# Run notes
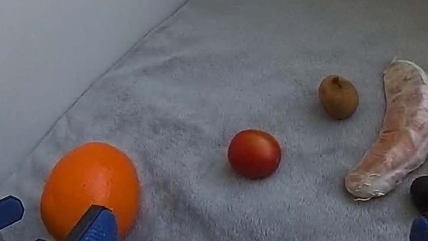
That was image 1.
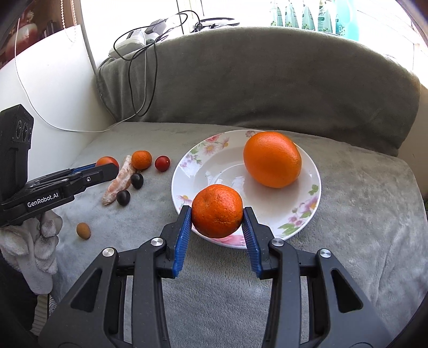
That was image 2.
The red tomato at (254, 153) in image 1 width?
1.3 inches.
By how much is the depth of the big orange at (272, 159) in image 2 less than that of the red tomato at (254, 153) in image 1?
1.9 inches.
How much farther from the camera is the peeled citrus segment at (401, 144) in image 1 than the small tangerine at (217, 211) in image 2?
3.7 inches.
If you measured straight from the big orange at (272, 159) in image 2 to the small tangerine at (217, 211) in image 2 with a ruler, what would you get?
3.7 inches.
